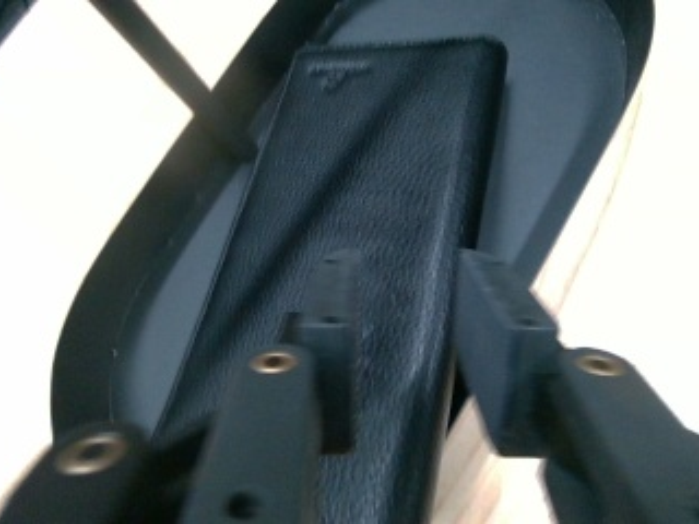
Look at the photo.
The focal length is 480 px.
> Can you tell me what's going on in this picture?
A robot gripper is positioned around a dark leather wallet or case that rests in a dark tray with rounded ends, on a pale surface.
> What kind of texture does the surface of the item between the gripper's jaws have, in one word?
Pebbled
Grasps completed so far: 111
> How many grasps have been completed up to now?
111 grasps
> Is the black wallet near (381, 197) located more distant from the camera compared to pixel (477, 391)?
yes
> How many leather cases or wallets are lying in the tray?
Just one
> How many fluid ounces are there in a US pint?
There are 16 US fluid ounces in a US pint.
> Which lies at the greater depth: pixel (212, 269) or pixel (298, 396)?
Pixel (212, 269) lies farther out.
